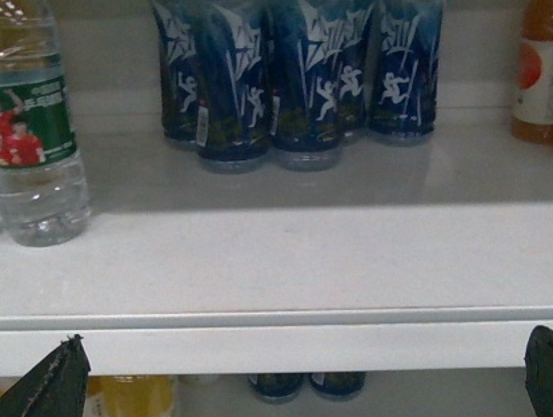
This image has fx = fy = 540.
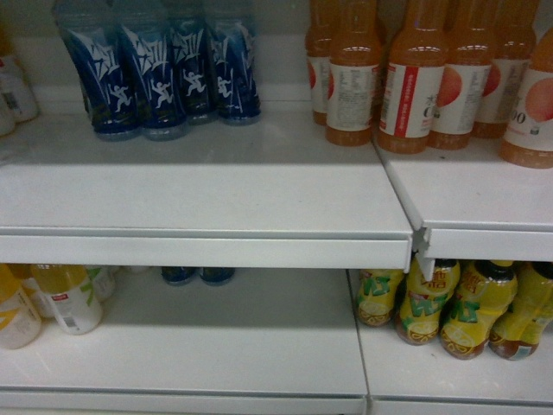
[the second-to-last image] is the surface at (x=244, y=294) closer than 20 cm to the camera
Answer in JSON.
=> {"result": false}
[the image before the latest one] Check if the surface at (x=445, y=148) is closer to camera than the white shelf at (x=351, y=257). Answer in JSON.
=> {"result": false}
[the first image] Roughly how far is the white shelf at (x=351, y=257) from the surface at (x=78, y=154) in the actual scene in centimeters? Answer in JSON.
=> {"result_cm": 20.6}
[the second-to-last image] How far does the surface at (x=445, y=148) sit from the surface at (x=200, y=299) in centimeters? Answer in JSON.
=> {"result_cm": 33.0}
